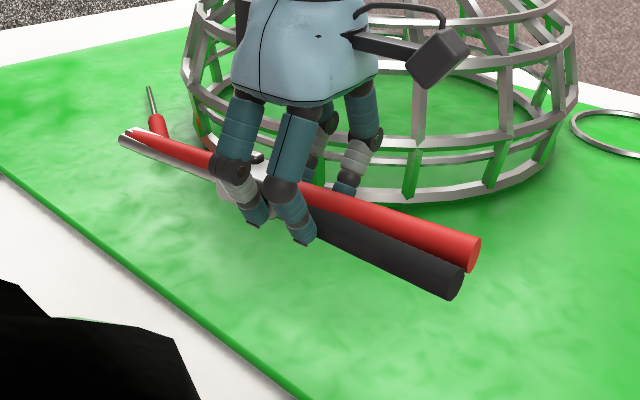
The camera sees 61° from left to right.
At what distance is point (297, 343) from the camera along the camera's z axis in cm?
41.6

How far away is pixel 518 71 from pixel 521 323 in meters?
0.707

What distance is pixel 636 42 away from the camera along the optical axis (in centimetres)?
213.7

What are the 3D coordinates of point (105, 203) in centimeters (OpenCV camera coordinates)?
(-22.6, 0.4, 57.3)

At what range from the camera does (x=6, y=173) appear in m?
0.623

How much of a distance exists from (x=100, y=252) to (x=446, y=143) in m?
0.350

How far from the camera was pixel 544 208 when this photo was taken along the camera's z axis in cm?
59.3

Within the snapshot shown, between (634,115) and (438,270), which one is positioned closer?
(438,270)

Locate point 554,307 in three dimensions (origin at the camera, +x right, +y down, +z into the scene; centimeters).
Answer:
(19.8, 9.1, 45.9)

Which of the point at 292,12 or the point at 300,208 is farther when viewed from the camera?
the point at 300,208

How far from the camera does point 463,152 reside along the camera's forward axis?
0.703m

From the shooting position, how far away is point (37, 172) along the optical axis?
24.56 inches

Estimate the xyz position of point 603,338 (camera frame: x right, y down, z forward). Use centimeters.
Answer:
(22.4, 10.9, 43.1)

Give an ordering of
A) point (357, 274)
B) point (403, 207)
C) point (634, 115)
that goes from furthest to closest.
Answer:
point (634, 115)
point (403, 207)
point (357, 274)

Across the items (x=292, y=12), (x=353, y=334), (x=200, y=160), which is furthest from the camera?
(x=353, y=334)

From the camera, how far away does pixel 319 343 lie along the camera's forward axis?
41.6 centimetres

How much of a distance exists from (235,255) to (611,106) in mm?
701

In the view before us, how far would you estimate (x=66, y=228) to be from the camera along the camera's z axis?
55.0 cm

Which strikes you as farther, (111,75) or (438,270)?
(111,75)

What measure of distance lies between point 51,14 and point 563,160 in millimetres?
1989

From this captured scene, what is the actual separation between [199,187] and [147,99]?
0.283 meters

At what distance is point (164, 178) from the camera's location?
2.039 feet

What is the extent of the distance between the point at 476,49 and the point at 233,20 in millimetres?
587
